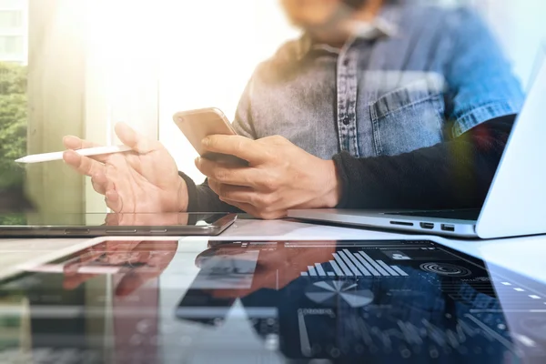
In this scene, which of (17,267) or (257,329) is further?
(17,267)

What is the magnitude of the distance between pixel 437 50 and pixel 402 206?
48 cm

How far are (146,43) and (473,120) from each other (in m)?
0.89

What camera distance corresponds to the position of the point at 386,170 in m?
0.85

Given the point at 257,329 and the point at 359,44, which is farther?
the point at 359,44

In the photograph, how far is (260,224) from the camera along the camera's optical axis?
730 mm

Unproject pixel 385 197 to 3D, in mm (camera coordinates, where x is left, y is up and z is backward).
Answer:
(-248, -35, -887)

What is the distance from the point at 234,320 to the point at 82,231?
395mm

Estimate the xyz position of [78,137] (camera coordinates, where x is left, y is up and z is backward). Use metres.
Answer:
(0.52, 0.12, -1.07)

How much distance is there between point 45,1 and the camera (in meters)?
1.10

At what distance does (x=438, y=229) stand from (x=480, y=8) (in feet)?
3.01

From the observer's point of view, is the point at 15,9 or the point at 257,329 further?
the point at 15,9

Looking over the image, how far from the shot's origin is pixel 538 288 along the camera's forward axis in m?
0.29

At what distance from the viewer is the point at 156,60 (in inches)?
43.3

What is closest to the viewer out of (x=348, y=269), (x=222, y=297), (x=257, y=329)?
(x=257, y=329)

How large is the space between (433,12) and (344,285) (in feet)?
3.53

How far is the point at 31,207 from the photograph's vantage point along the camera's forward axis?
110 cm

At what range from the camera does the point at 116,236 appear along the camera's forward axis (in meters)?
0.53

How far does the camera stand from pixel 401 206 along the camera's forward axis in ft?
3.02

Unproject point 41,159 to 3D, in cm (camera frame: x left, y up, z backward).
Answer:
(55, 5, -95)

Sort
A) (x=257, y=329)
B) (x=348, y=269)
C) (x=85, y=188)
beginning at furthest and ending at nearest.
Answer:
(x=85, y=188)
(x=348, y=269)
(x=257, y=329)

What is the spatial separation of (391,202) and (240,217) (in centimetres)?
34

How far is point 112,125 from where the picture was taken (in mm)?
1073
